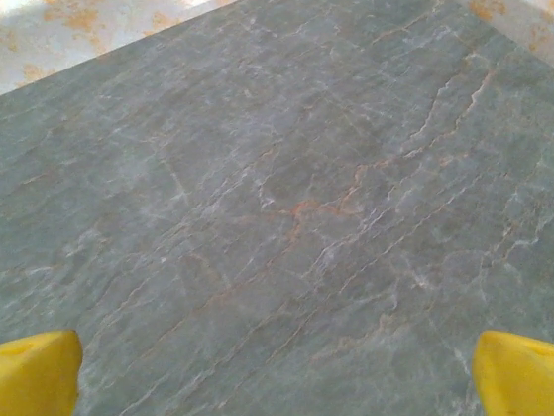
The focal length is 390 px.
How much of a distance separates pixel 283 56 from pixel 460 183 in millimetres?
182

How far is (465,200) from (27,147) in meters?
0.335

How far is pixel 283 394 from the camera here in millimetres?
184

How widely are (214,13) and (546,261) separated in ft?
1.161

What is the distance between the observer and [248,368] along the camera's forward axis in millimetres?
194

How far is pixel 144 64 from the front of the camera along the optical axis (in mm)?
356

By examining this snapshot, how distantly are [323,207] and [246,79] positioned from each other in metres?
0.143

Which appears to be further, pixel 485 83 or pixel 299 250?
pixel 485 83

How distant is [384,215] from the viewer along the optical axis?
0.227 meters

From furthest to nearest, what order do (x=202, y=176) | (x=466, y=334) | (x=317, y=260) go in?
(x=202, y=176) > (x=317, y=260) > (x=466, y=334)

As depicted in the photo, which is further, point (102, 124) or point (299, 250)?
point (102, 124)

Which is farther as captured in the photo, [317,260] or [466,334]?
[317,260]

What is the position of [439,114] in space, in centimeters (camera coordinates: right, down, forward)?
(11.1, -6.4, 26.3)

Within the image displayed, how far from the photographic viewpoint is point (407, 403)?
0.174 metres

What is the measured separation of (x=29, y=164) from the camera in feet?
1.008

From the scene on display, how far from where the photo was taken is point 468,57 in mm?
289

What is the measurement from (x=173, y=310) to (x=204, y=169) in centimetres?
10.1

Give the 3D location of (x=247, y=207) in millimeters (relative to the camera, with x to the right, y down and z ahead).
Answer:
(-19, -1, 248)

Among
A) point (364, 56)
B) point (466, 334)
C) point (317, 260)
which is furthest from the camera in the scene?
point (364, 56)

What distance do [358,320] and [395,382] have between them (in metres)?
0.033

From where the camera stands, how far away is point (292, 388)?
0.185 m

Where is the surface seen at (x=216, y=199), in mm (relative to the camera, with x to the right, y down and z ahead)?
(-40, -6, 256)

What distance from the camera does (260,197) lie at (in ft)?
0.823
